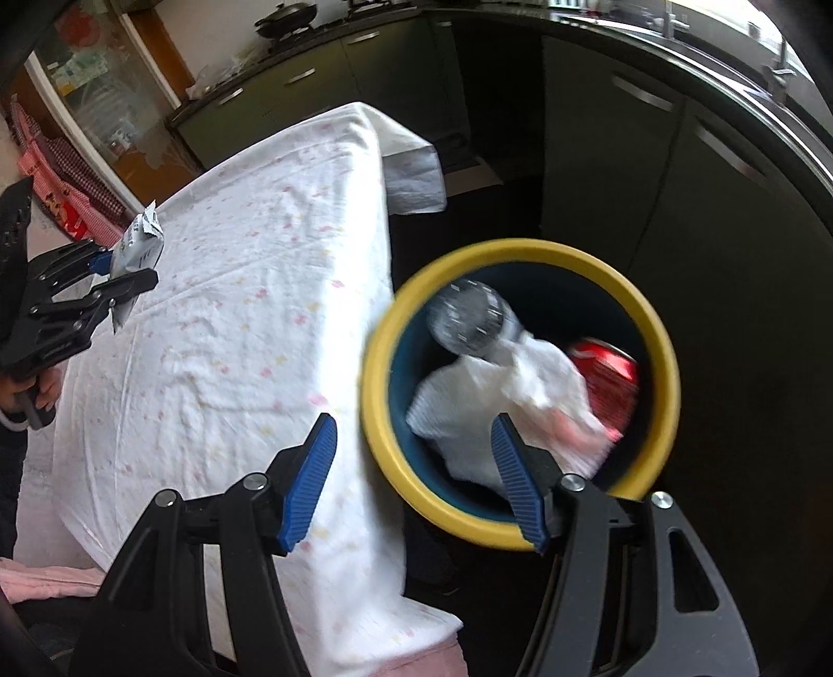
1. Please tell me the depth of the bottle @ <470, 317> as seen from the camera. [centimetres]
24.5 cm
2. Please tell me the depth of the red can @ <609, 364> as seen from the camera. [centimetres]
19.6 cm
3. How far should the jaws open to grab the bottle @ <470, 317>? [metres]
0.061 m
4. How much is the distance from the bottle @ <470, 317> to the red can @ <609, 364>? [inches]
4.4 in
